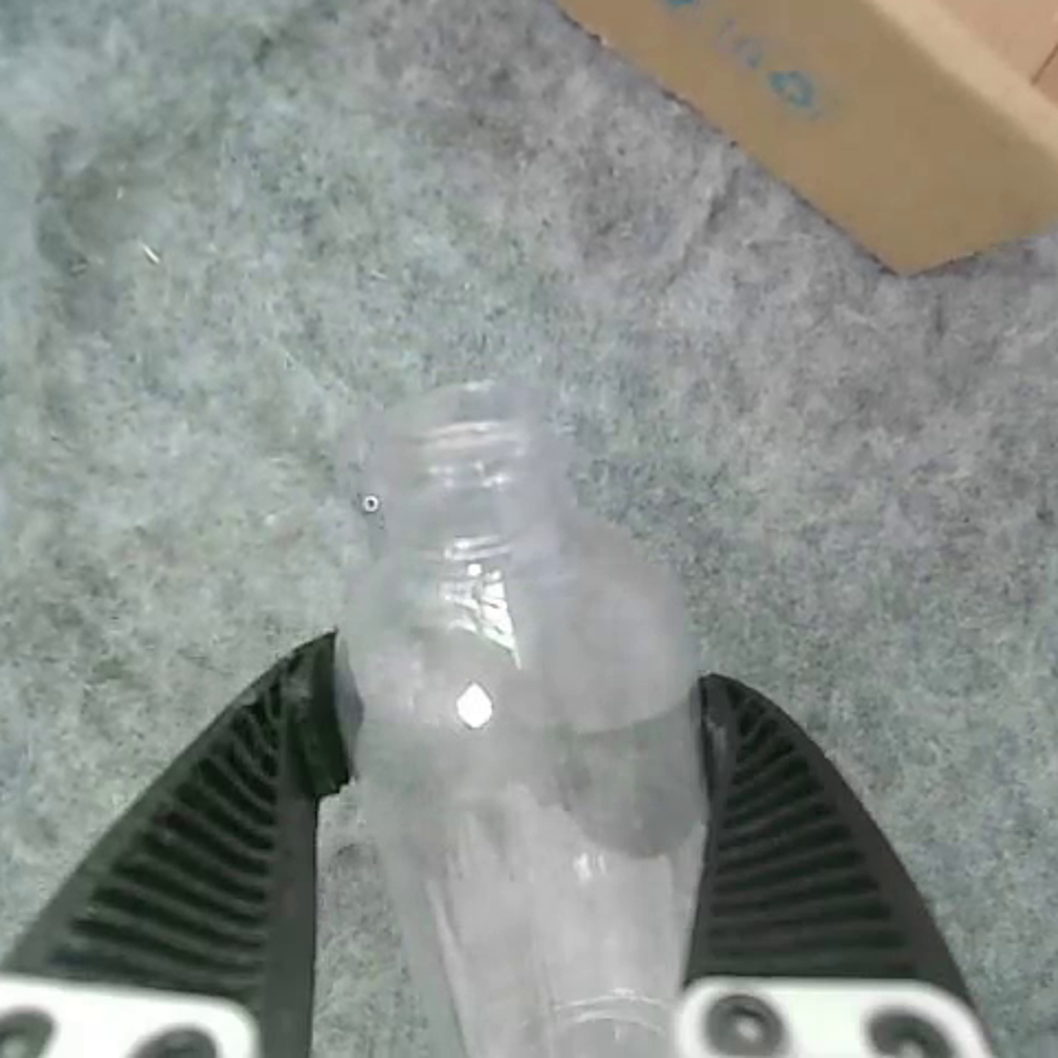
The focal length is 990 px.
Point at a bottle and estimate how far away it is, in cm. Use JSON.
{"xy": [519, 671], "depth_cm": 12.9}
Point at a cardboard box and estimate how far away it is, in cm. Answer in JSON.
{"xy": [944, 126], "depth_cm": 13.5}
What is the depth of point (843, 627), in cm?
18.5
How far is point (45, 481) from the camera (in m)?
0.165
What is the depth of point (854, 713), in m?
0.185
